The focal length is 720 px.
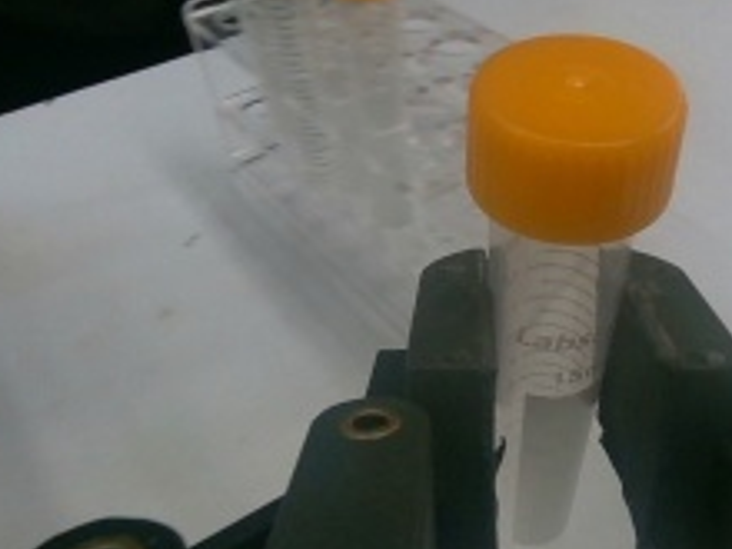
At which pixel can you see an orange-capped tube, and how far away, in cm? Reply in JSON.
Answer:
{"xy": [557, 304], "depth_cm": 7.2}

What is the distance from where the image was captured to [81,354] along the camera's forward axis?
0.273m

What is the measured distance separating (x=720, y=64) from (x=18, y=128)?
356 mm

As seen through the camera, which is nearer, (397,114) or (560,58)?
(560,58)

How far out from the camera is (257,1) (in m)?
0.246

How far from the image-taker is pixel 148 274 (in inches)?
11.76

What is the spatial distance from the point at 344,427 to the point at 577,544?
14.6cm

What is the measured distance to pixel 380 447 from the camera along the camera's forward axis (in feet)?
0.218

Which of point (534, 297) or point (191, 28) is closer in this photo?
point (534, 297)

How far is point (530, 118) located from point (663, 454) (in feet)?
0.128

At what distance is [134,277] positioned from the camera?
0.299 metres

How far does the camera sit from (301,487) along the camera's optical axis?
6.4cm

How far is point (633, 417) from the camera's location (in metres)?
0.078

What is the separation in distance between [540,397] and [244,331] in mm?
197

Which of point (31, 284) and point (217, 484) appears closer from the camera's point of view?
point (217, 484)

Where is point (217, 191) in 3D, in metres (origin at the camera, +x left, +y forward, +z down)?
(0.062, 0.333, -0.036)

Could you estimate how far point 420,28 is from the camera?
0.271 meters

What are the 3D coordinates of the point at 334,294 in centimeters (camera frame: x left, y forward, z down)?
(1.0, 27.6, 0.8)
